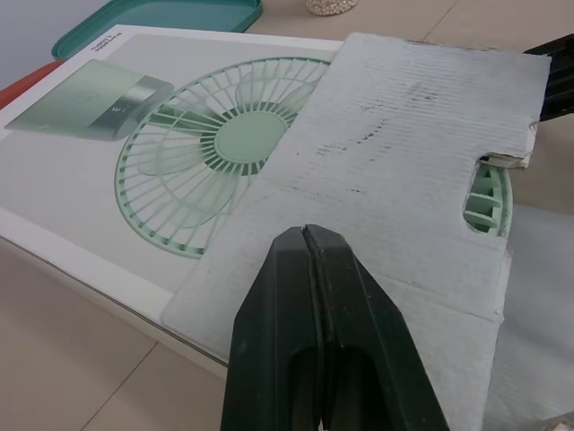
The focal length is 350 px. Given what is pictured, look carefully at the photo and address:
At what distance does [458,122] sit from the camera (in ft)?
0.39

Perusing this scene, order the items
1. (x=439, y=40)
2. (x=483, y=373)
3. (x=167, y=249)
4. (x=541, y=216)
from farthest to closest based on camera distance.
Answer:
1. (x=439, y=40)
2. (x=541, y=216)
3. (x=167, y=249)
4. (x=483, y=373)

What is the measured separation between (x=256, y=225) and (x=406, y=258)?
45mm

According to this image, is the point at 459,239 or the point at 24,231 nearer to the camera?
the point at 459,239

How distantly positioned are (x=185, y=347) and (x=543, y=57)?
0.16 meters

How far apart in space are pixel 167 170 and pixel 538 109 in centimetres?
13.0

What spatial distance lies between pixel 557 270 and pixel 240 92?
16.7 cm

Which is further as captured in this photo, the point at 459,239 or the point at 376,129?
the point at 376,129

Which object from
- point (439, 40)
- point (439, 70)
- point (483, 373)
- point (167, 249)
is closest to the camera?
point (483, 373)

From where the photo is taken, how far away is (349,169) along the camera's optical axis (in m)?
0.12

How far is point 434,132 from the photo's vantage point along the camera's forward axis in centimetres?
11.9

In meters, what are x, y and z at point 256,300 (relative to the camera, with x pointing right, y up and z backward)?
(-0.007, -0.018, -0.075)

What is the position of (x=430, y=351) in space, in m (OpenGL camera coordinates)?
(0.032, -0.031, -0.081)

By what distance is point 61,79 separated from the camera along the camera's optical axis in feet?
0.63

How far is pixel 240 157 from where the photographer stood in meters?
0.13

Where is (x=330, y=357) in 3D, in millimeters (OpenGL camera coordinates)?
(7, -25, -61)

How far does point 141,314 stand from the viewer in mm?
98

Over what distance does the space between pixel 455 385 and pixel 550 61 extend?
4.80 inches

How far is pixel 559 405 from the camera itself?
0.443ft

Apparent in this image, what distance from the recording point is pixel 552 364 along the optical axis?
14.4 cm

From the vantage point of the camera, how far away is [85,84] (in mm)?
185

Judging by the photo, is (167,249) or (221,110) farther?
(221,110)

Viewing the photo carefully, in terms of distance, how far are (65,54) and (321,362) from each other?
0.52 m
